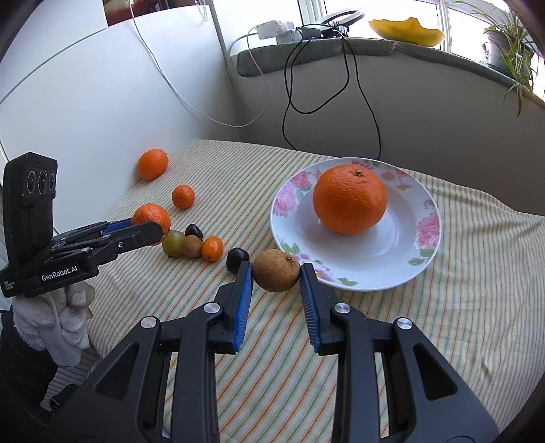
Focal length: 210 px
0.045 metres wide hole, the small brown fruit at (x=277, y=270) pass or not
(yes/no) -> Yes
Estimate the real-world distance between the small orange fruit at (x=212, y=249) and the big orange at (x=350, y=203). (in m) No need to be exact. Just the number. -> 0.15
Which of the green fruit at (x=174, y=244) and the flowered plate at (x=409, y=262) is the camera farther from? -> green fruit
I'd like the distance from the camera to the small brown fruit at (x=277, y=270). (in m) No need to be exact. Just the number. -> 0.11
I'm trying to figure out if the oval orange at (x=152, y=164) or the mandarin at (x=183, y=197) is closer to the camera. Which? -> mandarin
